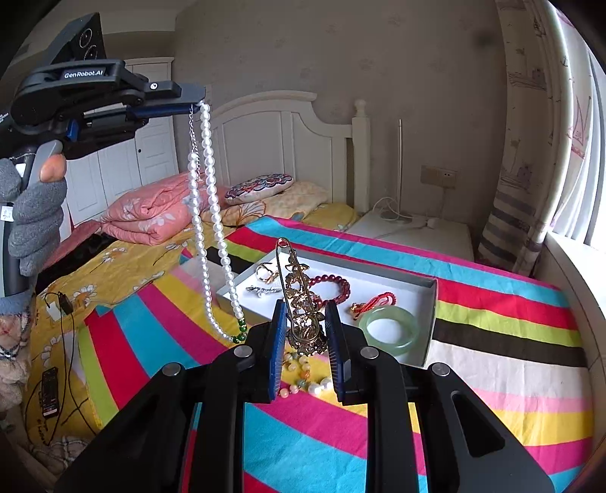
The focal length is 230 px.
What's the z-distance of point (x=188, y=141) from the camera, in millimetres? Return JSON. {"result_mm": 1778}
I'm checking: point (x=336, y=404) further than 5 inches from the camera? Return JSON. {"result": true}
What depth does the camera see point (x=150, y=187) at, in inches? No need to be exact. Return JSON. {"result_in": 42}
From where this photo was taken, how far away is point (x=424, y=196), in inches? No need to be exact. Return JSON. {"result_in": 39}
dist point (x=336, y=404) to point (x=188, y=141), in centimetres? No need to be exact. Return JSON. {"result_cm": 225}
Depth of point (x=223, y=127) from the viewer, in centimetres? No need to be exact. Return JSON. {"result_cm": 144}
